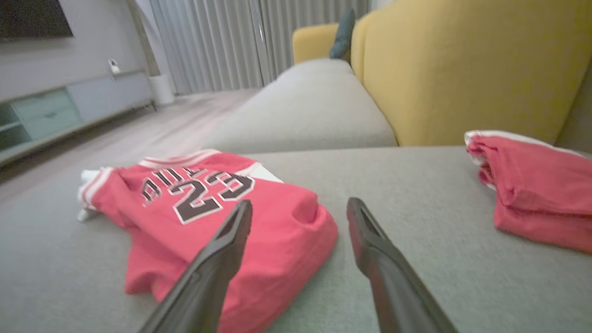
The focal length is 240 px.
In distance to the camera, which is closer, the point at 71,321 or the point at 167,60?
the point at 71,321

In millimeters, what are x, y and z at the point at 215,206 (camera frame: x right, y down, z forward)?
(-87, 44, 254)

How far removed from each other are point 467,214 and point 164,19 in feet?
14.853

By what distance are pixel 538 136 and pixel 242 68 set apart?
3828mm

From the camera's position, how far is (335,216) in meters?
0.254

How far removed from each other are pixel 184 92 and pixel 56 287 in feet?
14.342

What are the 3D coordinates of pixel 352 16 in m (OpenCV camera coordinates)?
(0.496, -1.307, 2.156)

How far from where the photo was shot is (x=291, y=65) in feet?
12.094

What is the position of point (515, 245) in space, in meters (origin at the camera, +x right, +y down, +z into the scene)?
(0.196, 0.070, 0.199)

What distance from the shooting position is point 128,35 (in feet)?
10.189

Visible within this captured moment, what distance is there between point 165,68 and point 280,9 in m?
1.937

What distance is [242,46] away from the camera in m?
3.639

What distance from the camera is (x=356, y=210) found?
98 mm

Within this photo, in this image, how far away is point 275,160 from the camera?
41.7 cm

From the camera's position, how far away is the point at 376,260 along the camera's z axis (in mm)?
76

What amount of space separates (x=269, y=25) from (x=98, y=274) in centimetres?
387.2

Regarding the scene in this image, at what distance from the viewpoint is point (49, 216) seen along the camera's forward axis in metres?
0.340

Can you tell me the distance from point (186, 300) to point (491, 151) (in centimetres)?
31.7

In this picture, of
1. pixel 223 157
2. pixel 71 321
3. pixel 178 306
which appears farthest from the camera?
pixel 223 157

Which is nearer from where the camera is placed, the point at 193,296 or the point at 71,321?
the point at 193,296

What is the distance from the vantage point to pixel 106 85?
235.5 centimetres

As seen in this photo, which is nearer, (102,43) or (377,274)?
(377,274)

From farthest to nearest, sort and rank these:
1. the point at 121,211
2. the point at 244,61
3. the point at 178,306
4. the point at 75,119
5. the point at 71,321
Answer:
the point at 244,61
the point at 75,119
the point at 121,211
the point at 71,321
the point at 178,306
